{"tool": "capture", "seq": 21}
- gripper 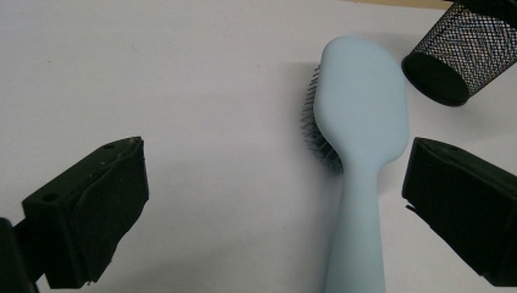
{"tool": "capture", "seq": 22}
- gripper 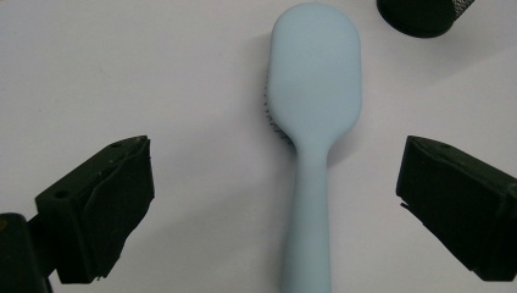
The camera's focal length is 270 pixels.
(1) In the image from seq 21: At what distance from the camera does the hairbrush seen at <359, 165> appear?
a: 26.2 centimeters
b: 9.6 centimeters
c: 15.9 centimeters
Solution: c
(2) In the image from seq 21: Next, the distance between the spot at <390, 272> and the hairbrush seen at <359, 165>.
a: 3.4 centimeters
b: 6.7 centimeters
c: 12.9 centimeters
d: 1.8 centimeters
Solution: b
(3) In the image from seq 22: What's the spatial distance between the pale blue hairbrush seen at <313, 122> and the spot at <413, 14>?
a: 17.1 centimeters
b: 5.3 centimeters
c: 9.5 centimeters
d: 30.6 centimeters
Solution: a
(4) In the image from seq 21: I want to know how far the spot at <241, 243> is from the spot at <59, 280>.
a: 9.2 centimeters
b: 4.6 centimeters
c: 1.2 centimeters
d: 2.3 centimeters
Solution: a
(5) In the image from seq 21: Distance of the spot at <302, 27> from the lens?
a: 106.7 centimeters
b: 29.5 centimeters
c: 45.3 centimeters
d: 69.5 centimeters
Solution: b
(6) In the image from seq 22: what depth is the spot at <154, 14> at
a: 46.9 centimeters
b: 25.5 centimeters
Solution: b
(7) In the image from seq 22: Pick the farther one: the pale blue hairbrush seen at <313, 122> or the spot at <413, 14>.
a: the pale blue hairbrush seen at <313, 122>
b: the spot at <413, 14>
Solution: b
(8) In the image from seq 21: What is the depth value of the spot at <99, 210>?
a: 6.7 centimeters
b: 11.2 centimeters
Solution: a
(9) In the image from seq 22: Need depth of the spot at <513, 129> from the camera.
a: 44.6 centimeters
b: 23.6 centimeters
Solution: b
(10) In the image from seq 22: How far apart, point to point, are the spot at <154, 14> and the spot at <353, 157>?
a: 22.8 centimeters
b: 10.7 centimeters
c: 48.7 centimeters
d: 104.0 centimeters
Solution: a
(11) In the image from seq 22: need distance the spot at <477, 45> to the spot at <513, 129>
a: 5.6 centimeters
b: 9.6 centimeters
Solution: b
